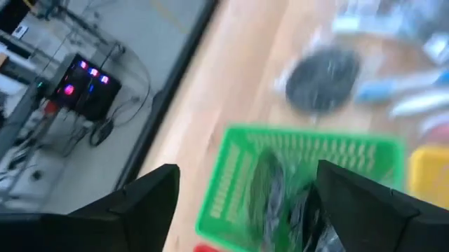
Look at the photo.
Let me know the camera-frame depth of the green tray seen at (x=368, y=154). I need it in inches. About 7.2 inches
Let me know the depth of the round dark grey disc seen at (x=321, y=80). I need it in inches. About 10.3 inches
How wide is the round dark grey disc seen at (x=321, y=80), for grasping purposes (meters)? About 0.070 meters
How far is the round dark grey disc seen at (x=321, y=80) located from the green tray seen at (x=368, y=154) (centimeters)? About 11.0 centimeters
